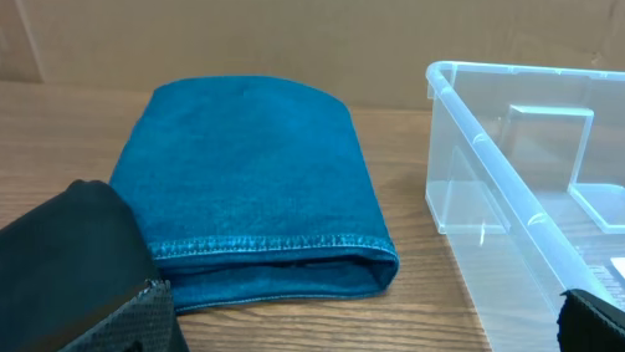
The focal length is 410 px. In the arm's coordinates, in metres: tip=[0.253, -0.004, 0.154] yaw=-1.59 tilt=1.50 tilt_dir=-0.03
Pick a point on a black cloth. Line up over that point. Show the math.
Black cloth: at (49, 316)
Where the gripper would land: below the picture
Offset right in the picture: about -0.147 m
Offset up in the picture: about 0.068 m
Picture right, in the arm's axes = (cos(yaw), sin(yaw)) = (cos(-1.59), sin(-1.59)) = (-0.019, -1.000)
Picture up, in the arm's axes = (-sin(yaw), cos(yaw)) = (1.000, -0.019)
Move = offset right * picture right + offset up * picture up = -0.147 * (-0.019, -1.000) + 0.068 * (1.000, -0.019) = (0.071, 0.146) m
Goal = tip + move = (0.253, -0.004) + (0.071, 0.146) = (0.324, 0.142) m
Length of the move = sqrt(0.071^2 + 0.146^2) = 0.162 m
Lined up already (within 0.02 m)? 0.162 >= 0.02, so no
